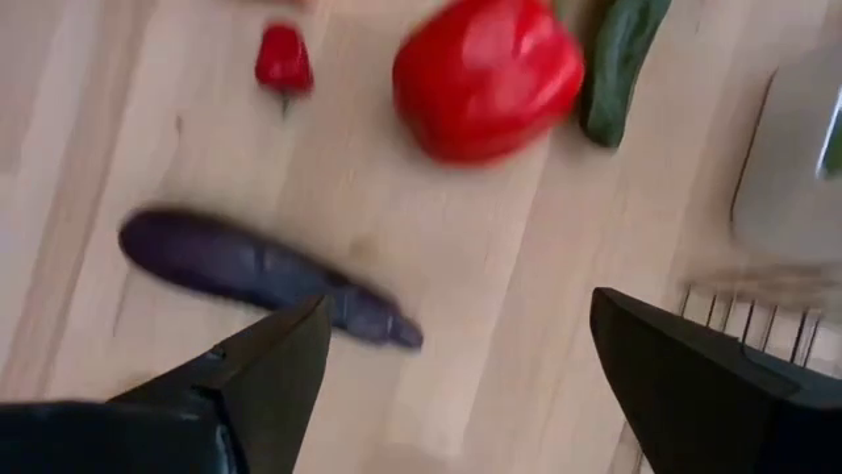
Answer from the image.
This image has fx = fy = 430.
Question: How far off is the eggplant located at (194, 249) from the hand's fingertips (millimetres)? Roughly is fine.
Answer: 153

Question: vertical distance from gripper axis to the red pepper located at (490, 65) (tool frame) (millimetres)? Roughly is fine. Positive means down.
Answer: -60

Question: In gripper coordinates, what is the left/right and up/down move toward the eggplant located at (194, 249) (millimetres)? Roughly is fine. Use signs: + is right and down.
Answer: (-119, 22)

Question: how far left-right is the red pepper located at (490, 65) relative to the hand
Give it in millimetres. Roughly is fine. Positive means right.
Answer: 18

